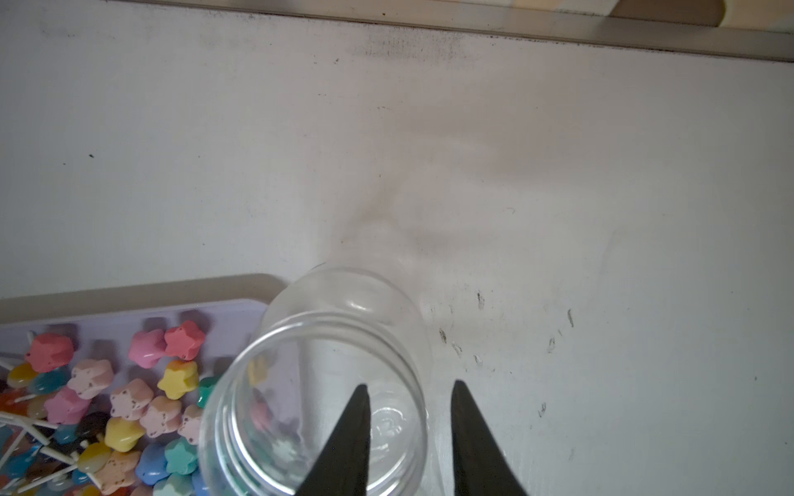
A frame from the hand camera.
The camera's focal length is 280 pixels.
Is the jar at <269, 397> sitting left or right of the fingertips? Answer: Left.
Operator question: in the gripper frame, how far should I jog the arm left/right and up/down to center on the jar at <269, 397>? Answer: 3.7 inches to the left; 3.4 inches down.
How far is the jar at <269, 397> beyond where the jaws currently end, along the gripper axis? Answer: 2.5 inches.
